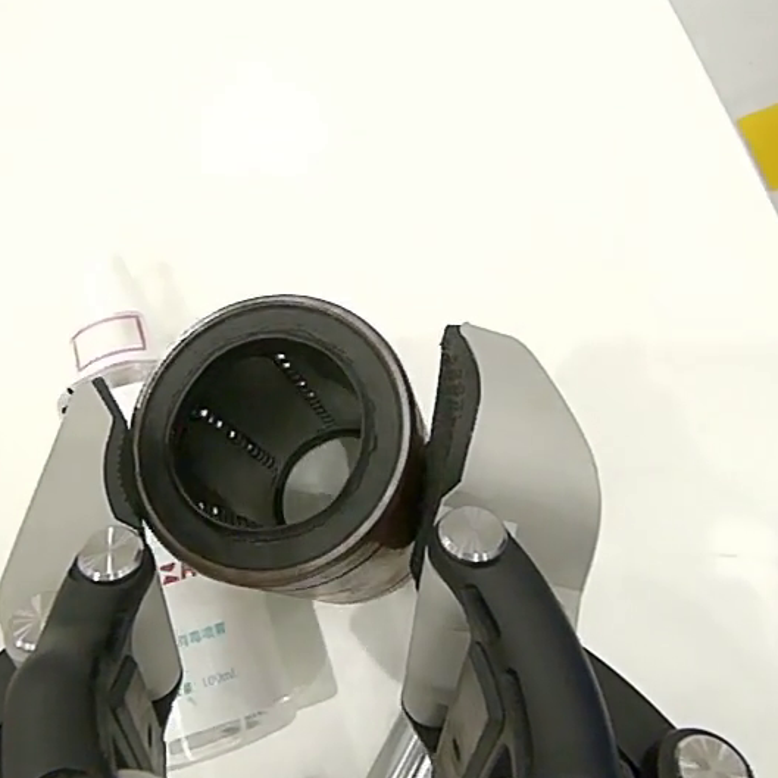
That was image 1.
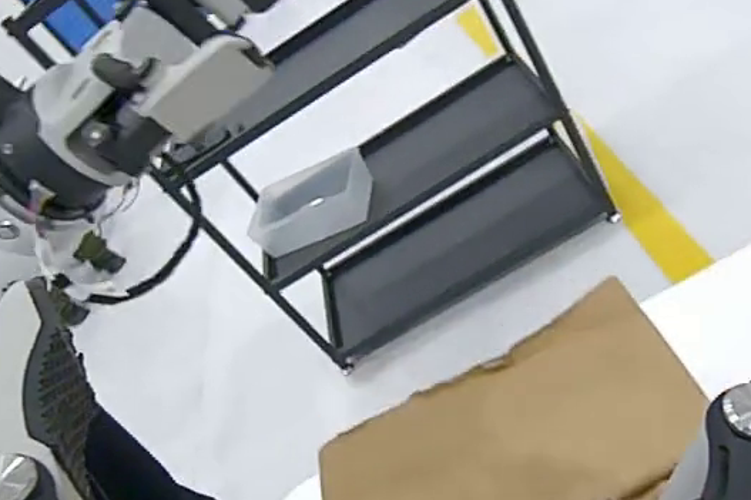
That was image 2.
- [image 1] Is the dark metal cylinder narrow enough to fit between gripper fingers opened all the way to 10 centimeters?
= yes
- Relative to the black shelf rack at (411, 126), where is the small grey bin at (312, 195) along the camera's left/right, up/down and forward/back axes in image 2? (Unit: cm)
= left by 23.1, down by 17.4, back by 5.0
